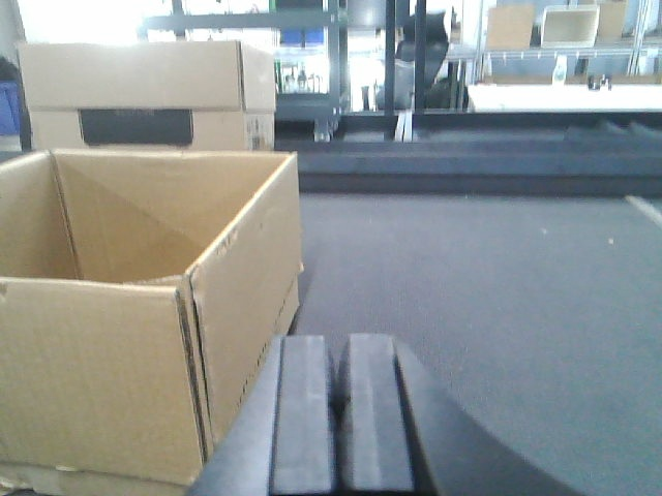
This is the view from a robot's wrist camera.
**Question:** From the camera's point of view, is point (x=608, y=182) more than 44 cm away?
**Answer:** yes

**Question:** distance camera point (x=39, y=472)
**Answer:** 37 cm

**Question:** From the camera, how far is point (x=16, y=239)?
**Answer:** 56 cm

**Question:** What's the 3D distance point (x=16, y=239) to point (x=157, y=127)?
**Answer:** 54 cm

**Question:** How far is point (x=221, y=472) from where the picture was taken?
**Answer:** 7 cm

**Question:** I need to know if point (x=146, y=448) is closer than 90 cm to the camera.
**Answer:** yes

